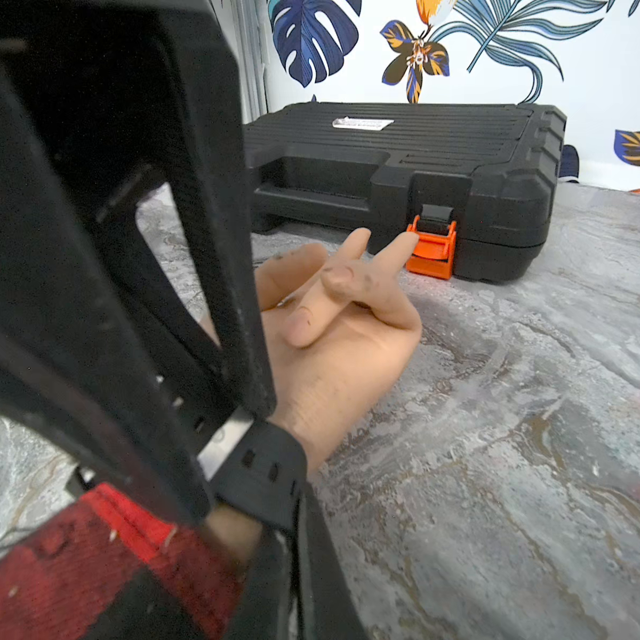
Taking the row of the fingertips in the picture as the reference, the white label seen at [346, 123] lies above it.
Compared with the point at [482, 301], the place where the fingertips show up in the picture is lower.
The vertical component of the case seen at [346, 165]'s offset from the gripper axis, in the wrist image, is 0.055 metres up.
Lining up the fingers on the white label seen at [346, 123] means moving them 0.054 metres to the right and 0.086 metres up.
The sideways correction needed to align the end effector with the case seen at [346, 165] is 0.041 metres to the right.
